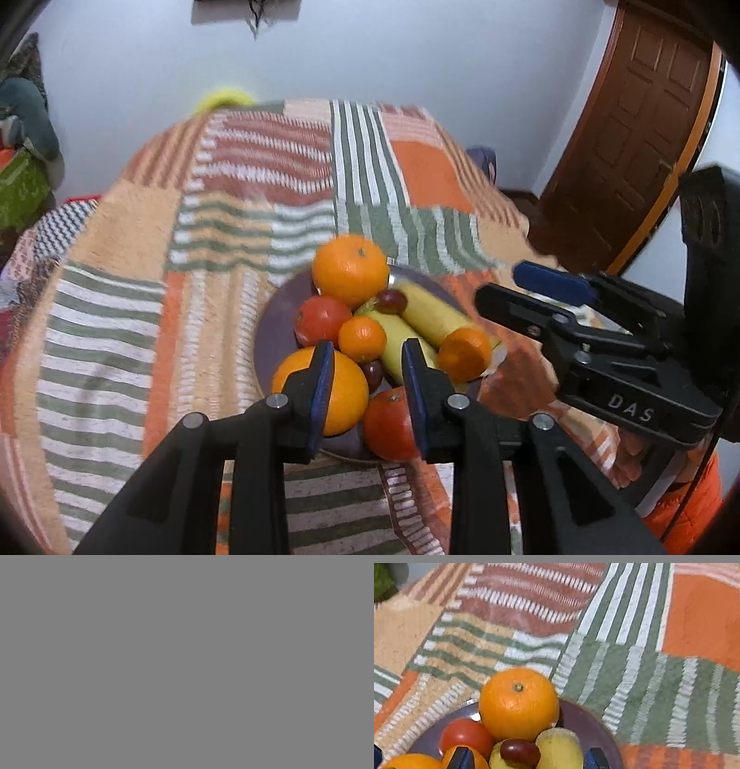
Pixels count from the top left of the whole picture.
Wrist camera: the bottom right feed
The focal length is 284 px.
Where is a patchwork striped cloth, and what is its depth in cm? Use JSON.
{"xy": [672, 676], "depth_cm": 26.1}
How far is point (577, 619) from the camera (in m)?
0.337
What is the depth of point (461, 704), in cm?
28.2
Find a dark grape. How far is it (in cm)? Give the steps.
Position in the image: (521, 752)
Edges: (499, 750), (540, 756)
Apparent size = sqrt((540 - 499)**2 + (756 - 750)**2) = 41 px
Physical size ~ 2.8 cm
Depth = focal length * physical size / apparent size = 284 * 2.8 / 41 = 19.4 cm
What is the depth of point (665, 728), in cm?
24.1
